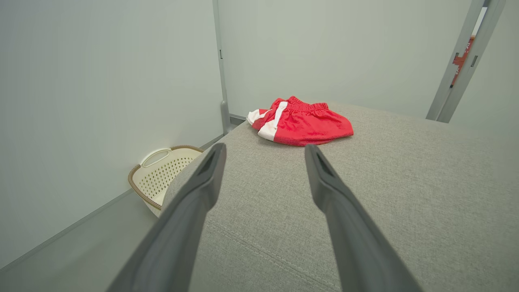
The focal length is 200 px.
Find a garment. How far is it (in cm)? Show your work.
Position in the image: (298, 124)
Endpoints: (250, 112), (353, 132)
Size in the image = sqrt((353 - 250)^2 + (132 - 112)^2) = 105 px
Actual size ≈ 22.0 cm
Depth = focal length * actual size / size in the image = 200 * 22.0 / 105 = 41.9 cm
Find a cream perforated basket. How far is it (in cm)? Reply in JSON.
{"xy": [152, 175], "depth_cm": 73.0}
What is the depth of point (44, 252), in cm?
52.6
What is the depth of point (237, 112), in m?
1.199
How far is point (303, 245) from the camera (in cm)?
23.3
